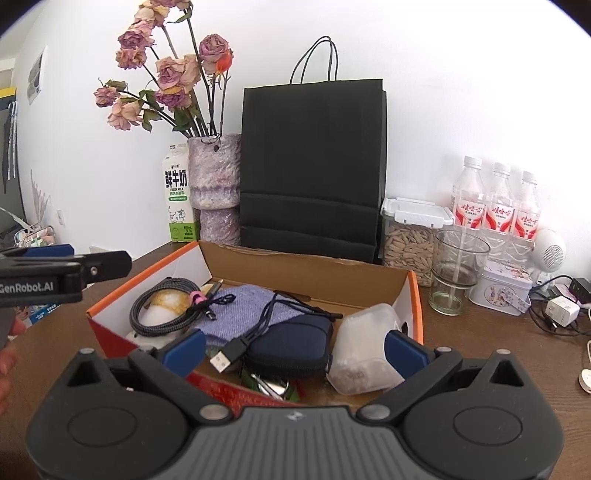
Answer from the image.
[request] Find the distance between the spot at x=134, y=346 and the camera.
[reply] around 20.4 centimeters
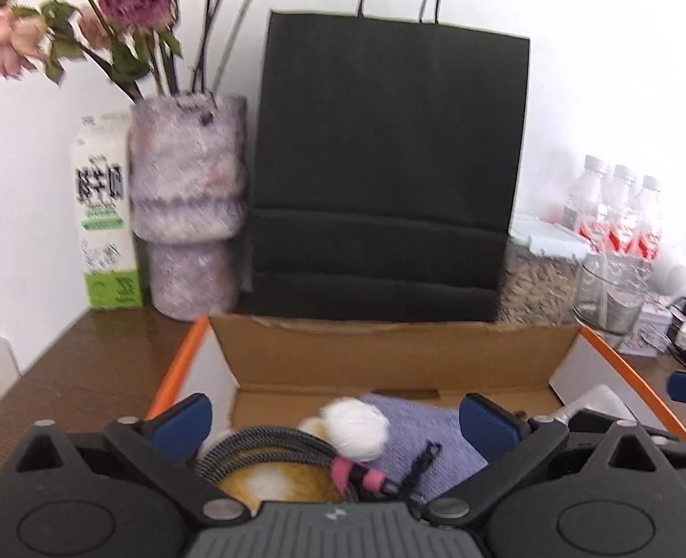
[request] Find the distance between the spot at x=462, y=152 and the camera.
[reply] around 33.7 centimeters
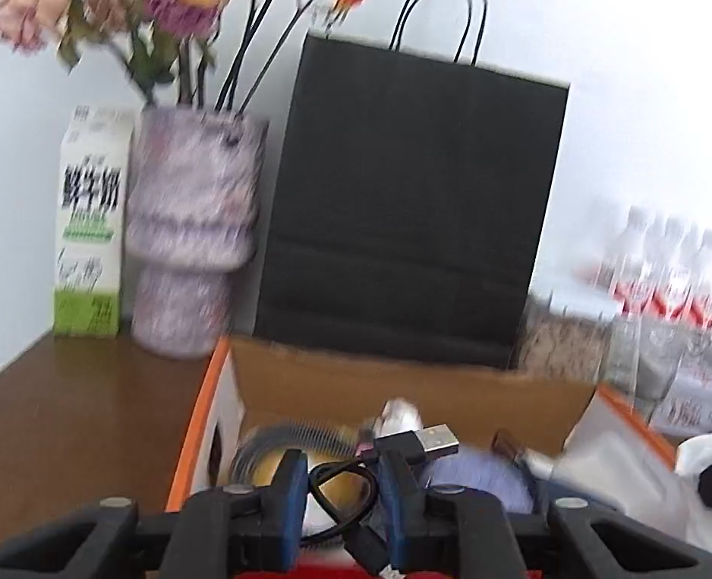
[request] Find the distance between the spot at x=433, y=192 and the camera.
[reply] around 51.6 centimeters
